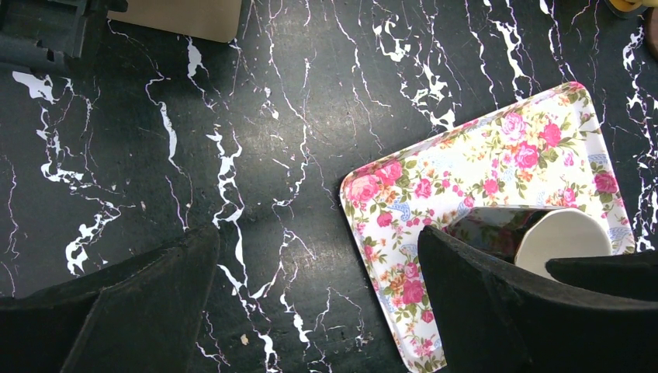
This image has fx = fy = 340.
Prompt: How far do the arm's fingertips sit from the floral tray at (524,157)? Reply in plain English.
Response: roughly 30.5cm

